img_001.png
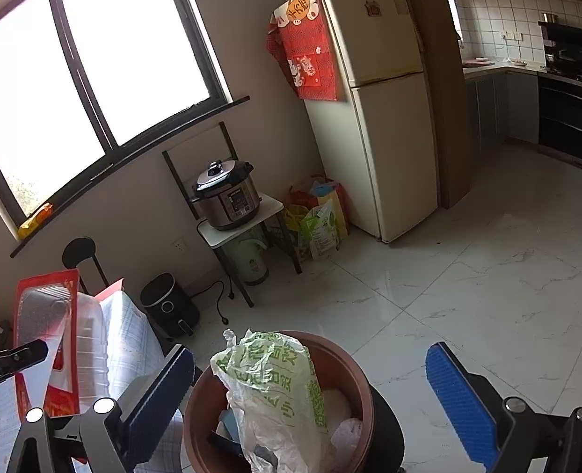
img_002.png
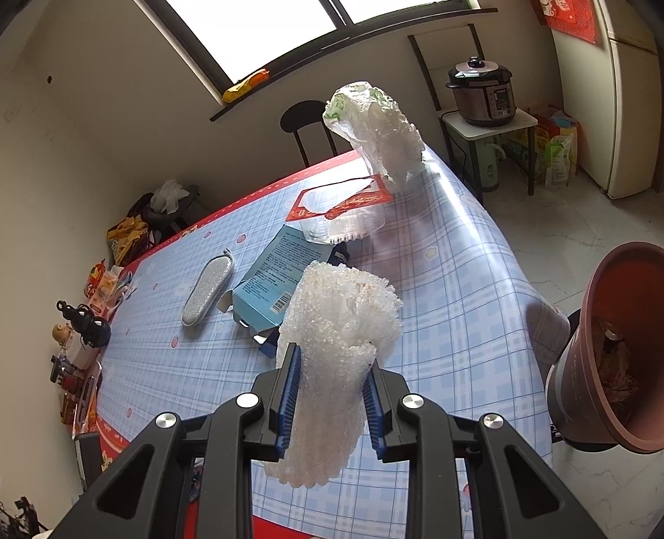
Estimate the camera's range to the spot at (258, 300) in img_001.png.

I'd estimate 5 ft.

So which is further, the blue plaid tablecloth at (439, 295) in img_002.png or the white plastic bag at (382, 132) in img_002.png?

The white plastic bag is the farther one.

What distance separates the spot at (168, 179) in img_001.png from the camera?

The camera is 5 ft from the spot at (168, 179) in img_001.png.

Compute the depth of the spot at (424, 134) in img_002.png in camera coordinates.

About 4 ft.

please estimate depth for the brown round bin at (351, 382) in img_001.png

About 1 ft.

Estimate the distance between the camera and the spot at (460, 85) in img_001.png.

4 ft or so.

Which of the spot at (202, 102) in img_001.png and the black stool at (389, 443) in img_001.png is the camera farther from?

The spot at (202, 102) in img_001.png is the more distant one.

